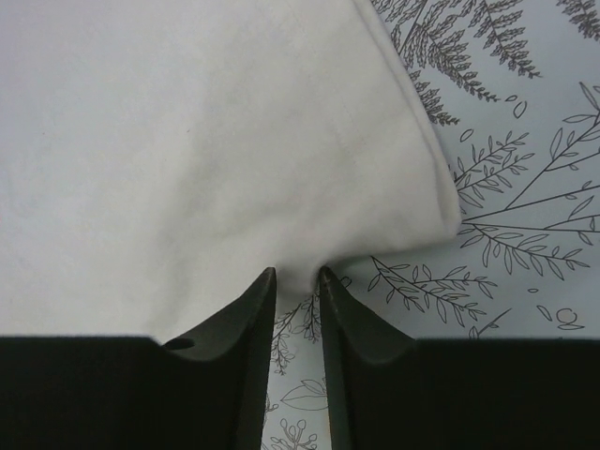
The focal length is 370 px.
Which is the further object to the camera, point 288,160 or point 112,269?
point 112,269

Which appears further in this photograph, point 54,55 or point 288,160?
point 54,55

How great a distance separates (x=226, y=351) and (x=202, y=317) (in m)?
0.117

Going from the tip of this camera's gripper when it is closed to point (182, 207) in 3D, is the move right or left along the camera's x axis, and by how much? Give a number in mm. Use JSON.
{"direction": "left", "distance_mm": 51}

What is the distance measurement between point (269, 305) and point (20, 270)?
0.179m

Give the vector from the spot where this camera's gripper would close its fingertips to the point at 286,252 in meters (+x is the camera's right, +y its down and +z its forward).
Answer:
(-0.004, -0.009, 0.005)

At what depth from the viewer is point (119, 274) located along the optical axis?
18.8 cm

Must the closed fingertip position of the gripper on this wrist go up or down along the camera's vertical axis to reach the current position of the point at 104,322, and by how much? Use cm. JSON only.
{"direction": "down", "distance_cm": 3.2}

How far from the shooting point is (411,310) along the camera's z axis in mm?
144

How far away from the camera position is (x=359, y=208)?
0.139 metres

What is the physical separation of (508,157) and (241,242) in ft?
0.347

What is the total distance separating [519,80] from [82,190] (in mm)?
191

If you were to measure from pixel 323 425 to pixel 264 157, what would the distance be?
126 mm

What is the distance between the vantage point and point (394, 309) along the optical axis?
146mm

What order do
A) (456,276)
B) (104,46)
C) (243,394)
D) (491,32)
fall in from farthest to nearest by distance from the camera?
(104,46) > (456,276) > (491,32) > (243,394)

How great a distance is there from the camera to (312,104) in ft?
0.441

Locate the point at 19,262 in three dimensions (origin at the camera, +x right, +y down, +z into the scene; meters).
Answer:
(-0.164, 0.020, 0.212)

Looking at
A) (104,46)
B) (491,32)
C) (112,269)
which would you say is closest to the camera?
(491,32)

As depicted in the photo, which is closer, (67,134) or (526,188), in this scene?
(526,188)

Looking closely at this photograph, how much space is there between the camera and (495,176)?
0.122m

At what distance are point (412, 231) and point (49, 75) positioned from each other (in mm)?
177

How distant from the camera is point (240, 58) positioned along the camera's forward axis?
13.8 cm

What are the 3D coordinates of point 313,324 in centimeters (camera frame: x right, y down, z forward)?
(0.6, 4.2, 16.0)

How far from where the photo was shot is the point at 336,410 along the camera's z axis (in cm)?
8.8

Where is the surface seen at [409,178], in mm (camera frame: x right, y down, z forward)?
(39, -18, 131)

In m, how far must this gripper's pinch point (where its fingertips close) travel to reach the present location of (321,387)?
0.058

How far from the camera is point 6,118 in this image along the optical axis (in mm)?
186
